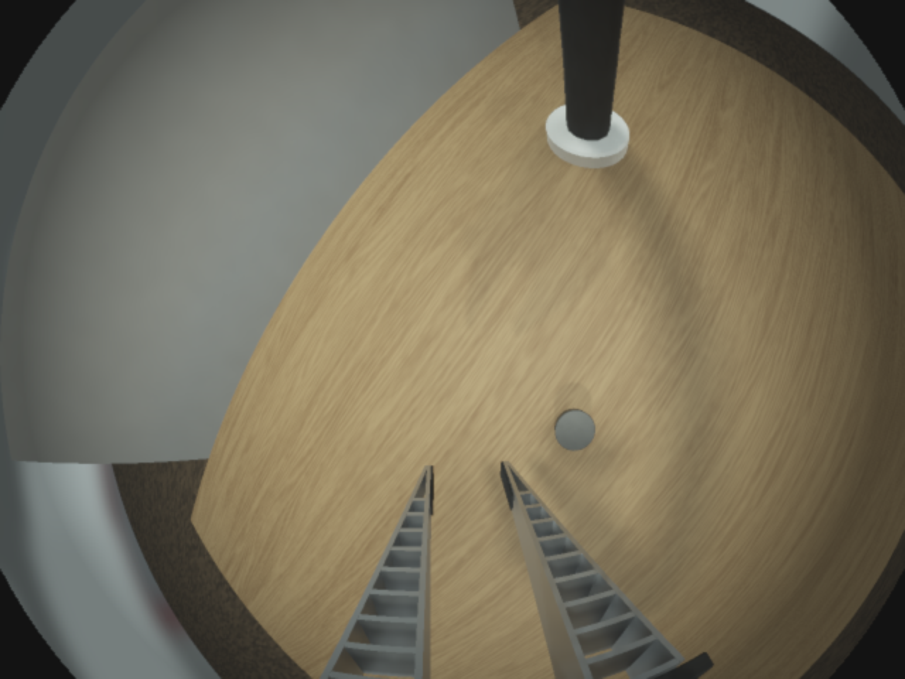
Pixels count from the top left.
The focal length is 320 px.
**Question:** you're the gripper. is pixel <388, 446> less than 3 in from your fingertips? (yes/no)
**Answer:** No

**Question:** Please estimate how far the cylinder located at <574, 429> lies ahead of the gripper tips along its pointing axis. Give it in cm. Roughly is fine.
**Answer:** 6 cm

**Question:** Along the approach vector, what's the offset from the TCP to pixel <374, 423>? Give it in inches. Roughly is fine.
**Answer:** 6 in

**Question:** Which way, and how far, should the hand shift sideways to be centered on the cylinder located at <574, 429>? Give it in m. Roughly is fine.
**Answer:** 0.08 m to the right

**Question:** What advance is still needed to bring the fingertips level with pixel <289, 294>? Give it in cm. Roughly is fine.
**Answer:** 24 cm

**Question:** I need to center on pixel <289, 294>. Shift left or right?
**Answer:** Left

